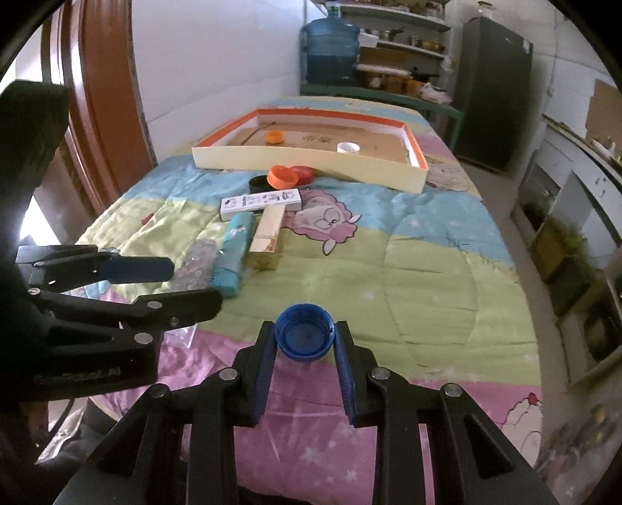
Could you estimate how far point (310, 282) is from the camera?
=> 16.7 cm
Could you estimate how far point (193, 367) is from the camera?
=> 12.4 cm
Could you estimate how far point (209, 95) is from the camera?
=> 39.2 cm
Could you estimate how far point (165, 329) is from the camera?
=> 9.5 cm
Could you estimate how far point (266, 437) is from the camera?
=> 10.0 cm
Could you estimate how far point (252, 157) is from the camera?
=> 26.5 cm
